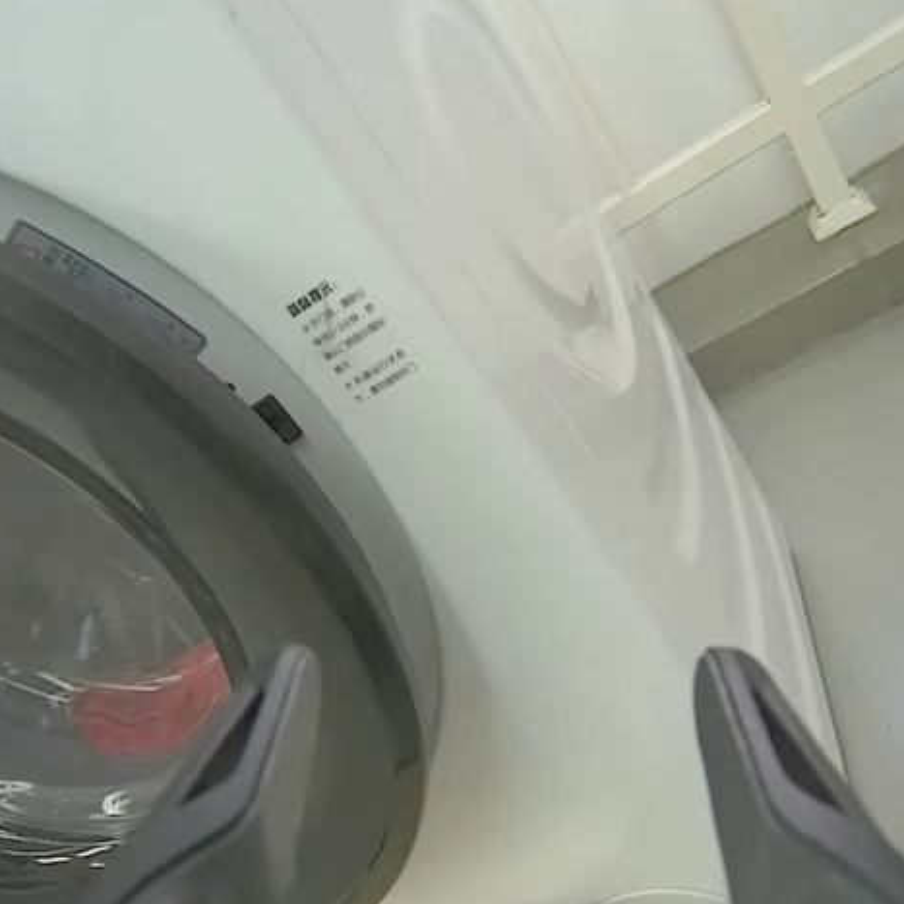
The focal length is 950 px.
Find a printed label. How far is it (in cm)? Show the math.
Pixel: (343, 322)
Edge pixels: (316, 286), (390, 390)
Size in pixels = √((390 - 316)² + (390 - 286)²) = 128 px
Real size ≈ 4.6 cm
Distance = focal length · real size / size in pixels = 950 · 4.6 / 128 = 34.1 cm
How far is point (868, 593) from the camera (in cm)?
75.4
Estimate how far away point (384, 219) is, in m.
0.33
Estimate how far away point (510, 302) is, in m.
0.41
